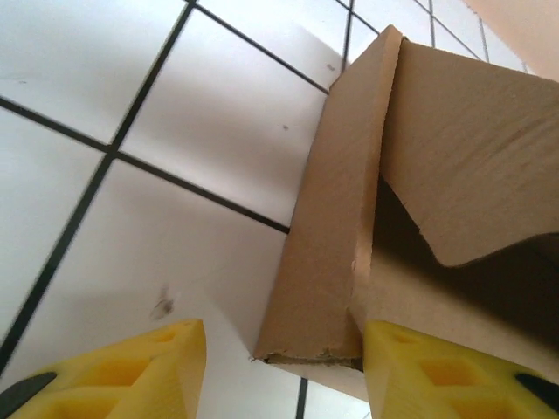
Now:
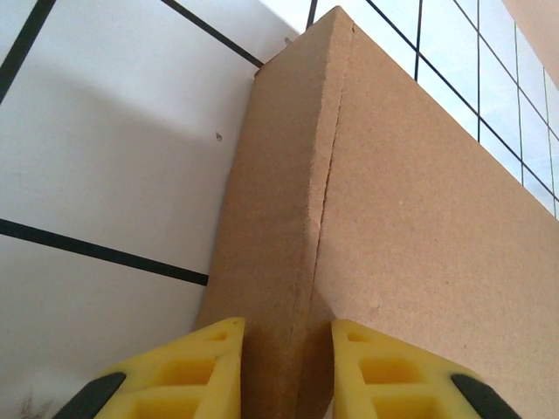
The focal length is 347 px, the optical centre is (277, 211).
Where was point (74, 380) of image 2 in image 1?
[193, 282]
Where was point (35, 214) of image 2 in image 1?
[167, 163]
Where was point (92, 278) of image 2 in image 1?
[203, 211]
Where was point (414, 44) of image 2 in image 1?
hidden
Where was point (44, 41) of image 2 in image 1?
[172, 59]
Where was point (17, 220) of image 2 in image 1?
[157, 165]
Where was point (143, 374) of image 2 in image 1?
on the gripper
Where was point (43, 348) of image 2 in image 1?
[172, 254]
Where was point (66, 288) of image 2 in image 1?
[187, 216]
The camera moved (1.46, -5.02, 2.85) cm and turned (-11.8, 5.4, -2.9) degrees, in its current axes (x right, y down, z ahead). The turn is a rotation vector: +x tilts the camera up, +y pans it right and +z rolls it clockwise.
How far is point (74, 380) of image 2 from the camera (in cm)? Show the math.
Same point in image 1: (193, 282)
Lens distortion: small
Without the rotation = (193, 282) rotated by (11.8, -5.4, 2.9) degrees = (158, 205)
Shift in y = 205 − 380 = -175 px
Pixels from centre = 205 − 211 = -6 px
Depth = (focal length × move down − pixels from centre × move ahead) ÷ shift = (347 × (-5.02) − (-6) × 2.85) ÷ (-175) = (-1741.94 − (-17.1)) ÷ (-175) = -1724.84 ÷ (-175) = 9.9 cm
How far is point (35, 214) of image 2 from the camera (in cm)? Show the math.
Same point in image 1: (167, 163)
Lens distortion: small
Without the rotation = (167, 163) rotated by (11.8, -5.4, 2.9) degrees = (127, 77)
Shift in y = 77 − 214 = -137 px
Pixels from centre = 77 − 211 = -134 px
Depth = (focal length × move down − pixels from centre × move ahead) ÷ shift = (347 × (-5.02) − (-134) × 2.85) ÷ (-137) = (-1741.94 − (-381.9)) ÷ (-137) = -1360.04 ÷ (-137) = 9.9 cm
